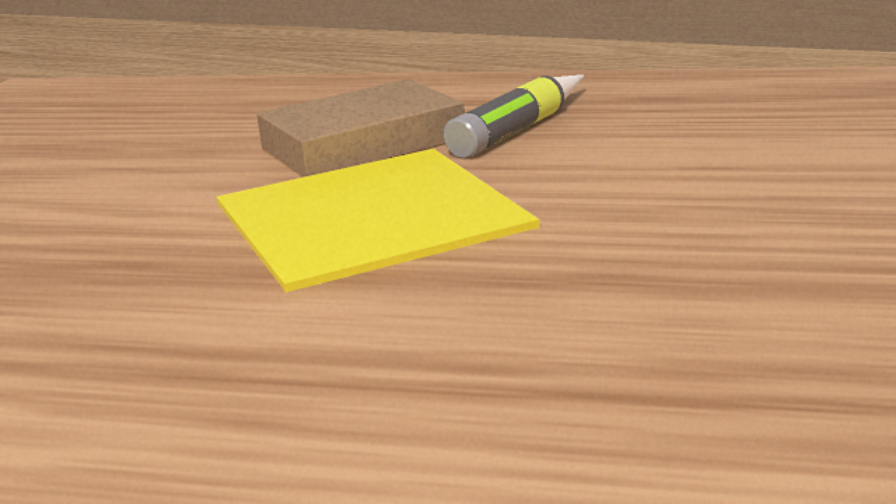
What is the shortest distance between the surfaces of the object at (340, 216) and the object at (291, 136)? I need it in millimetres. 4
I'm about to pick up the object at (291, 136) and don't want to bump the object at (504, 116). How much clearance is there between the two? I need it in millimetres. 4
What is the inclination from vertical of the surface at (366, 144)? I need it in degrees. 0
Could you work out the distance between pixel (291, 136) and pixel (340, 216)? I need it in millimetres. 68
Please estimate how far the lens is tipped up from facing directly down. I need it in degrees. 66
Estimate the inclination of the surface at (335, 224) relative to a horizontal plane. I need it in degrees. 0
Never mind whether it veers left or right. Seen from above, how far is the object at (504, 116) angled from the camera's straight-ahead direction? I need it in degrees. 39
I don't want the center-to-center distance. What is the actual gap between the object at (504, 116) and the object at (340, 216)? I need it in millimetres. 4
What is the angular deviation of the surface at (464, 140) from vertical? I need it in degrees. 0
